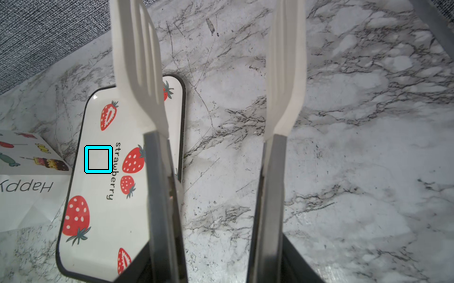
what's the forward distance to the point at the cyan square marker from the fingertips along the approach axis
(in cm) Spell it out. Twenty-three centimetres.
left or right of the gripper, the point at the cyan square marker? Left.
